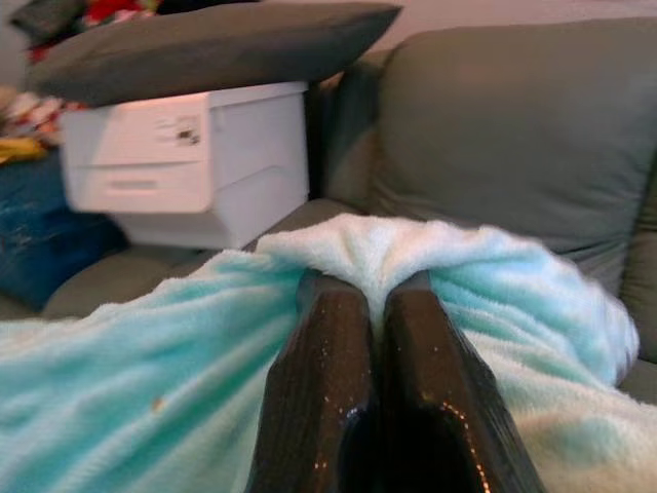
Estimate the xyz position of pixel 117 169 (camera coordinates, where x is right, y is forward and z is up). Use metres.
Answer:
(-0.393, 0.772, 0.136)

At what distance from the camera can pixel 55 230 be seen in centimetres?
84.2

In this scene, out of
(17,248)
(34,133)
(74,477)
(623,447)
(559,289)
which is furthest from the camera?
(34,133)

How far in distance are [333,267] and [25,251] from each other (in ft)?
3.15

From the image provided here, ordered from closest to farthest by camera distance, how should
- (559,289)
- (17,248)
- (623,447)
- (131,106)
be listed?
(623,447)
(559,289)
(131,106)
(17,248)

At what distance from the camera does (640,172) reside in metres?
0.75

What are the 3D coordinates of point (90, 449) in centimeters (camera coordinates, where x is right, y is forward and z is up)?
(-5.3, 9.3, -4.6)

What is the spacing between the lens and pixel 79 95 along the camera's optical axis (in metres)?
0.74

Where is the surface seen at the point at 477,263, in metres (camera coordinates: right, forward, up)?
(0.040, 0.113, -0.005)

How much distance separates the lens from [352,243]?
0.10 m

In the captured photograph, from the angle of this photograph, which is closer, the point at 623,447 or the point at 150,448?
the point at 623,447

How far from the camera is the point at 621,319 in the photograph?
0.484 ft

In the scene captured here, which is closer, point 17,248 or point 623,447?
point 623,447

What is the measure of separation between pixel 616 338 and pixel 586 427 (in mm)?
79

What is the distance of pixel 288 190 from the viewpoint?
97.2cm

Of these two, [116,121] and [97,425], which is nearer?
[97,425]

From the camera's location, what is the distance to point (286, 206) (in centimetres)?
97.0

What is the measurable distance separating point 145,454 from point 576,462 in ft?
0.28

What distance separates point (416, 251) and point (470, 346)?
0.102 feet

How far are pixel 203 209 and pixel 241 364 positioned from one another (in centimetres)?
64.3

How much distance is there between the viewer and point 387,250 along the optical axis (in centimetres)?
9.6

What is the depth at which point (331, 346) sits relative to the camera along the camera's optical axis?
0.213 feet

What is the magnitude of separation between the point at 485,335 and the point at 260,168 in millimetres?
782
